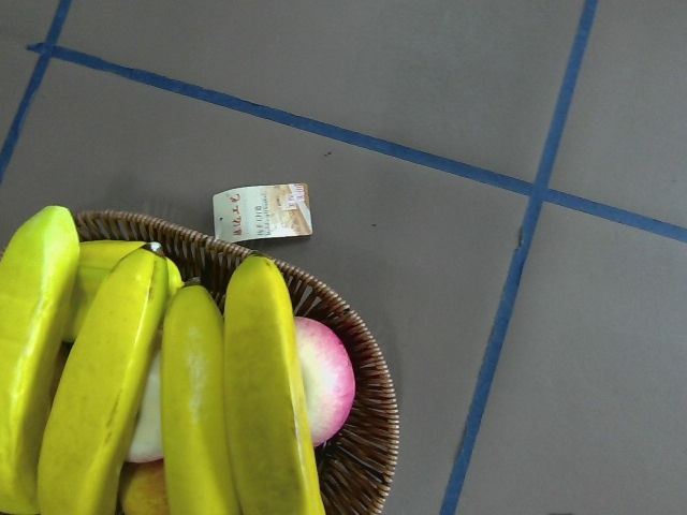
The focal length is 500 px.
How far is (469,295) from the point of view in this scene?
36.5cm

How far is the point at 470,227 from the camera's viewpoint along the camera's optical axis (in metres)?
0.370

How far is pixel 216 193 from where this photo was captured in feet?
1.248

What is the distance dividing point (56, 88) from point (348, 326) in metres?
0.302

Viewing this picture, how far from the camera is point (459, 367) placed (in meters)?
0.360

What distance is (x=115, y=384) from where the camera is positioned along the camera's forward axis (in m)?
0.260

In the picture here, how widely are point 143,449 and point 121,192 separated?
19.6 cm

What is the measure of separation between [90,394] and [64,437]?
0.025 metres

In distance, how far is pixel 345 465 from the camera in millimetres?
337

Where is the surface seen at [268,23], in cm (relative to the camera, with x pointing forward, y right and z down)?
(39.3, -6.0, -18.5)

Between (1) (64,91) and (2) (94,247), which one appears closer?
(2) (94,247)

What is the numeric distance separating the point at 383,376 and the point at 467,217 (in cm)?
13.6

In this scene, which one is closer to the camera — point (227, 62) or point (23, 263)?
point (23, 263)

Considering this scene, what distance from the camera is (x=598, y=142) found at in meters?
0.372

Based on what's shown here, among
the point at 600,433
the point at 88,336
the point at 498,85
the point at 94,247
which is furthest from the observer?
the point at 498,85

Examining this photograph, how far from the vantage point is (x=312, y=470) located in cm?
25.4

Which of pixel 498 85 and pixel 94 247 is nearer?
pixel 94 247

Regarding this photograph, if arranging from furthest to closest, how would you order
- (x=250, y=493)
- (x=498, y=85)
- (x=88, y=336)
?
1. (x=498, y=85)
2. (x=88, y=336)
3. (x=250, y=493)

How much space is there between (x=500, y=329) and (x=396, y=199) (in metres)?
0.123

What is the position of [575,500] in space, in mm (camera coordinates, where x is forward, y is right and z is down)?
(348, 163, 172)

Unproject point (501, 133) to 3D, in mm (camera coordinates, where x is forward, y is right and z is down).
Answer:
(376, 119, -93)

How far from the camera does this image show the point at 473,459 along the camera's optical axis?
1.159 ft

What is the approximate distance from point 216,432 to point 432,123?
264 mm
